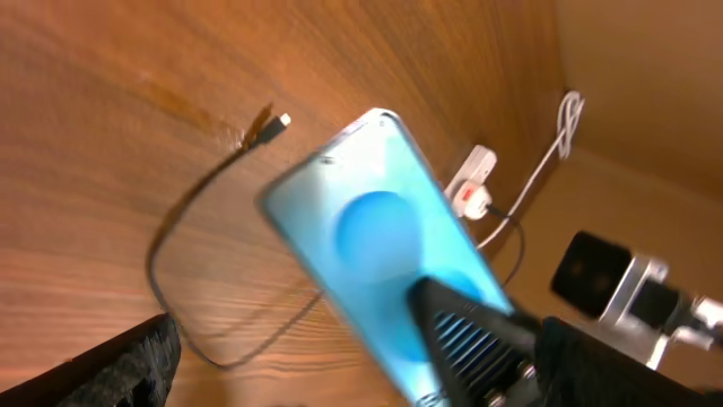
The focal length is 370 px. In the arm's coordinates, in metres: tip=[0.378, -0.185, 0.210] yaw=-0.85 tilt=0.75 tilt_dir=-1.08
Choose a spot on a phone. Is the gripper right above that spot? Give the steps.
Phone: at (379, 239)
Going straight down, the gripper lands at: (126, 105)
Error right in the picture ≈ 0.051 m
Error up in the picture ≈ -0.025 m
Picture right, in the arm's axes = (cos(yaw), sin(yaw)) = (cos(-0.85), sin(-0.85)) = (0.660, -0.751)
Picture up, in the arm's axes = (-sin(yaw), cos(yaw)) = (0.751, 0.660)
Move = error right × picture right + error up × picture up = 0.051 × (0.660, -0.751) + (-0.025) × (0.751, 0.660) = (0.015, -0.055) m
New position = tip + move = (0.378, -0.185) + (0.015, -0.055) = (0.393, -0.240) m
Distance to move = √(0.015² + (-0.055)²) = 0.057 m
Lined up (within 0.02 m)? 0.057 ≥ 0.02, so no
